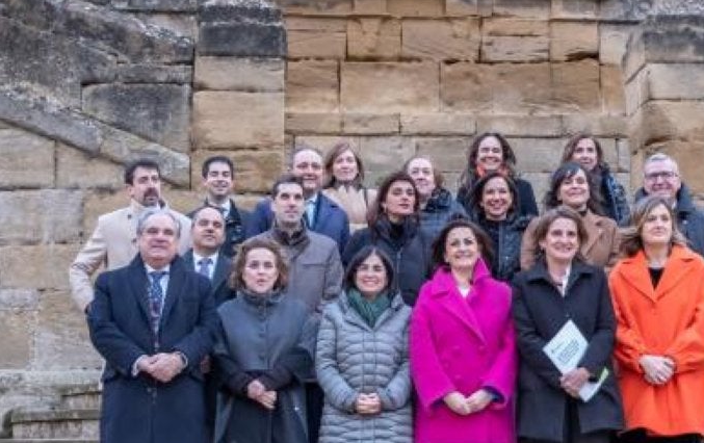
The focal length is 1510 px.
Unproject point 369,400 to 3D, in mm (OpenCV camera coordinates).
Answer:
(77, 766, 6483)

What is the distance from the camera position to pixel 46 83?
31.5 feet

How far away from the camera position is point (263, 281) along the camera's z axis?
22.0ft

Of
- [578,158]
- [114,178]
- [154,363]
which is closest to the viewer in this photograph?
[154,363]

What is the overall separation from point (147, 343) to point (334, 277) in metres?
1.12

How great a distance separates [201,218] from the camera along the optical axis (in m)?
7.36

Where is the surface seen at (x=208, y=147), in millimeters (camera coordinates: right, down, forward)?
(-900, -471, 9617)

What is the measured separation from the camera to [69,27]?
9.63 meters

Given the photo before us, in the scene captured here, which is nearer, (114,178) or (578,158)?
(578,158)

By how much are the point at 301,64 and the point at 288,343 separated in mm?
6451

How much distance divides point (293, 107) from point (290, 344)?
6.16 m

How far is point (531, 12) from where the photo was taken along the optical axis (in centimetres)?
1297

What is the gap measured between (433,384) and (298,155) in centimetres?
189

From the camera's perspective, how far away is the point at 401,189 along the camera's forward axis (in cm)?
743

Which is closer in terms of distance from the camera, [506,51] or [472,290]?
[472,290]

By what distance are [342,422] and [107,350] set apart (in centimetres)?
104

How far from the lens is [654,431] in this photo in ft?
20.9

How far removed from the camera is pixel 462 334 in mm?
6516

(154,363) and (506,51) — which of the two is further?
(506,51)

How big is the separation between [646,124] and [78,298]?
13.5ft

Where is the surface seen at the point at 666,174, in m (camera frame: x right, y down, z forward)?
(1.56, -0.23, 7.40)

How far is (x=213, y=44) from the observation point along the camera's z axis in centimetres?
964

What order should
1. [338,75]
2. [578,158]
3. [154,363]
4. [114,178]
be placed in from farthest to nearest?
[338,75] → [114,178] → [578,158] → [154,363]
